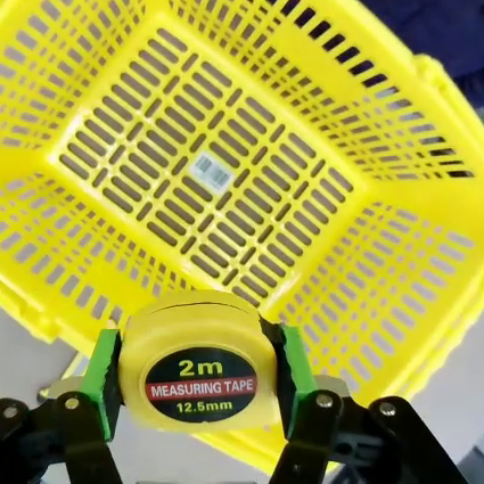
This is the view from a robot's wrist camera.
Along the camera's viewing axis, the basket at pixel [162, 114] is 37.7 cm out.
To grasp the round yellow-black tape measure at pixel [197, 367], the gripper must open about 4.9 cm.
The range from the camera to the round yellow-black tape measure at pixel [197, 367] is 12.2 cm.
